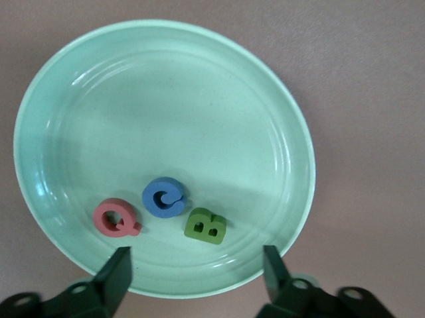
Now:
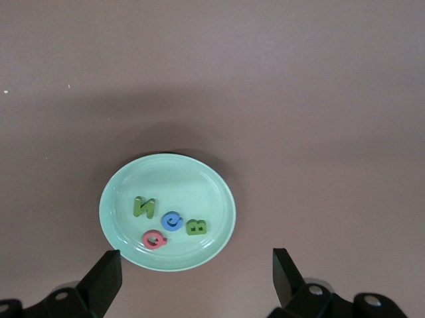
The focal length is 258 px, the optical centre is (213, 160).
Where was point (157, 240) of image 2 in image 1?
[121, 223]
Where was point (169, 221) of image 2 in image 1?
[159, 196]
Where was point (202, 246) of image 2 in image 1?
[203, 264]
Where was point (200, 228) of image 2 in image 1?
[213, 232]
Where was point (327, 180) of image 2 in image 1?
out of view
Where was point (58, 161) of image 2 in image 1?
out of view
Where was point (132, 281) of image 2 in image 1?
[53, 275]
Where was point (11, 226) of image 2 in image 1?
out of view
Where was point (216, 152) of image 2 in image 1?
[311, 89]
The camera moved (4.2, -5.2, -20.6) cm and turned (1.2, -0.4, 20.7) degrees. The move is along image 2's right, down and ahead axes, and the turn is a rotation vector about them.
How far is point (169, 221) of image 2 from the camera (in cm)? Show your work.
In image 1: (159, 196)
Lens distortion: small
With the camera's turn undone = (159, 196) rotated by (-1.2, 0.4, -20.7) degrees = (178, 218)
Parallax in x = 178 - 169 = 9 px, too small to triangulate
Depth by eye ≈ 40.3 cm
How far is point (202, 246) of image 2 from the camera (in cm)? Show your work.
In image 1: (203, 264)
Lens distortion: small
With the camera's turn undone = (203, 264) rotated by (-1.2, 0.4, -20.7) degrees = (243, 267)
Parallax in x = 243 - 202 = 41 px
Pixels from centre = 243 - 213 = 30 px
Depth = (focal length * move right - pixels from centre * move ahead) / parallax = (258 * 4.2 - 30 * (-20.6)) / 41 = (1083.6 - (-618)) / 41 = 1701.6 / 41 = 41.5 cm
